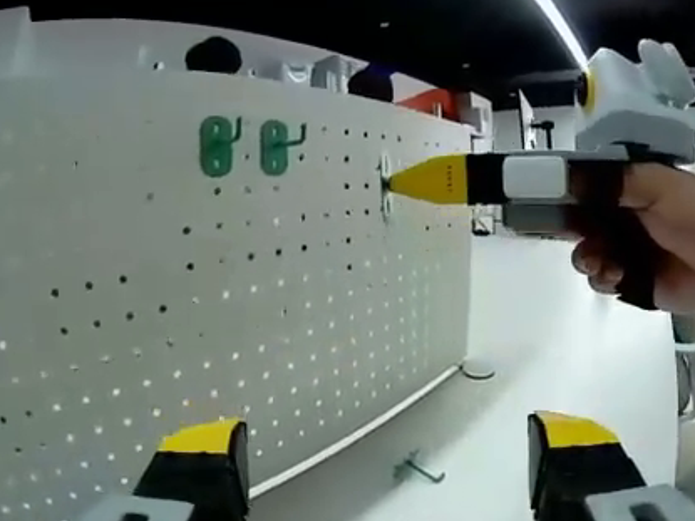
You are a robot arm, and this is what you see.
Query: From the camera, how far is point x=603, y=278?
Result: around 17.8 cm
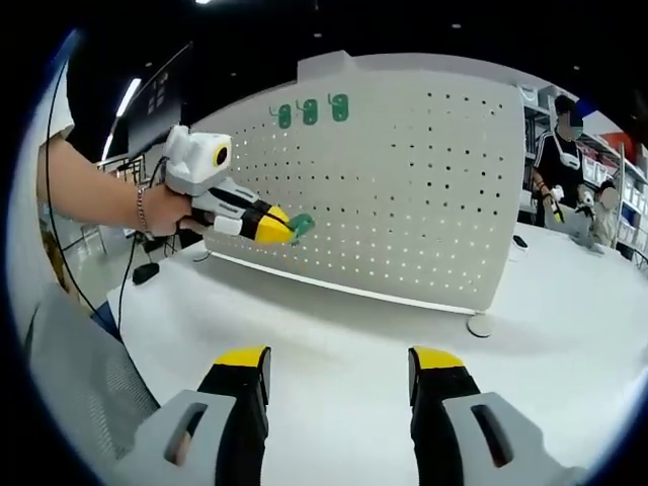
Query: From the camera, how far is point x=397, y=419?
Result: around 16.8 cm
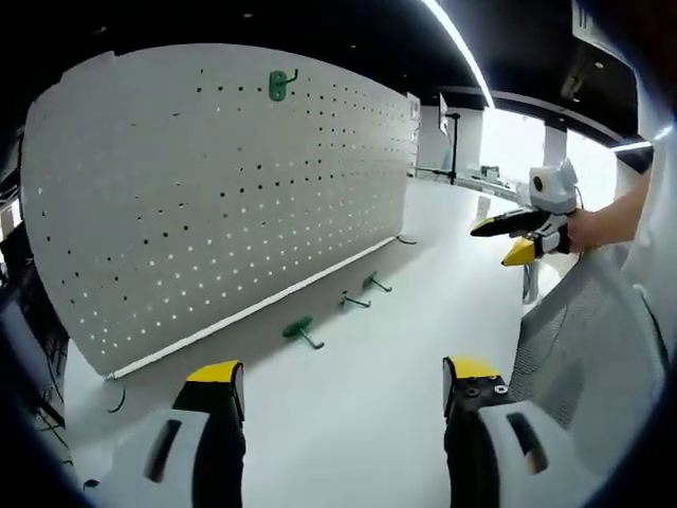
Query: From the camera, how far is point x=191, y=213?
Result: around 20.6 cm
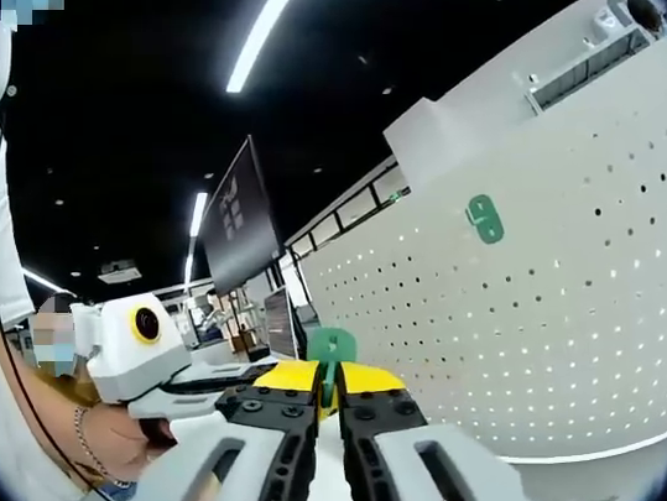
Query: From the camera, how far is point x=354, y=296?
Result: around 38.1 cm
